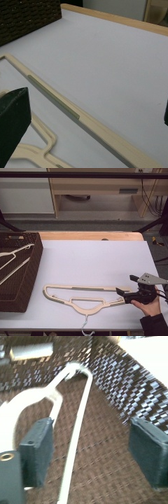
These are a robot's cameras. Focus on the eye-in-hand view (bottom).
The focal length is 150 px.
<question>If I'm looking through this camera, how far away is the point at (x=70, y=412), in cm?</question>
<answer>30.6 centimetres</answer>
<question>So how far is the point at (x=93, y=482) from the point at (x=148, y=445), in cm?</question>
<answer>17.2 centimetres</answer>
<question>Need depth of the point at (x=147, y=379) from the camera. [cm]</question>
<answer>22.3 centimetres</answer>
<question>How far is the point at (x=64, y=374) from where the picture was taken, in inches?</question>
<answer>13.7 inches</answer>
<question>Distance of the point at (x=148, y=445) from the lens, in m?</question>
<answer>0.081 metres</answer>
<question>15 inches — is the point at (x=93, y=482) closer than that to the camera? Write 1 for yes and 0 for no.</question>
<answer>1</answer>
